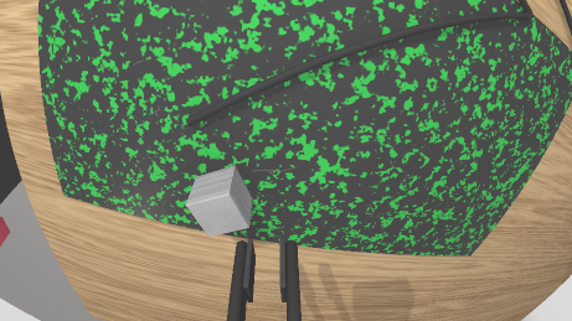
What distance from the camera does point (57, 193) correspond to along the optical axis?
0.559 ft

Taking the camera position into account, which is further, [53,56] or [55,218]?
[55,218]

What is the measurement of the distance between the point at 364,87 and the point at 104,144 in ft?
0.50

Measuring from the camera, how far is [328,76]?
13.0 centimetres

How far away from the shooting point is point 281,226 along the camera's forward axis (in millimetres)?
184

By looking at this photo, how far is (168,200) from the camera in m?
0.17

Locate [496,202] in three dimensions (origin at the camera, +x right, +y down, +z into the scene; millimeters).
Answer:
(173, 35, 184)

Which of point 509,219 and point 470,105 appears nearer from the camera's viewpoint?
point 470,105

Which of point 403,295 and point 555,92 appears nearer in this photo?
point 555,92

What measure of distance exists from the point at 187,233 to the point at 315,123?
12.2 cm

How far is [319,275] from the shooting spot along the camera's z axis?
22.2 cm

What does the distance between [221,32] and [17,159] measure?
19.6cm

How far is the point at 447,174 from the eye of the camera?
6.50 inches

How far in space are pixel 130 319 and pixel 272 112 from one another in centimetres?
33.5

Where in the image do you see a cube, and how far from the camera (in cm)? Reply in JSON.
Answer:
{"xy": [221, 202], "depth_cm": 13.8}

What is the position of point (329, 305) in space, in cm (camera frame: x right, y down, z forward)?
(4.3, 14.6, 25.4)

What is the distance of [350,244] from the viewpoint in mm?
198

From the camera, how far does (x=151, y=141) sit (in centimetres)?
14.7
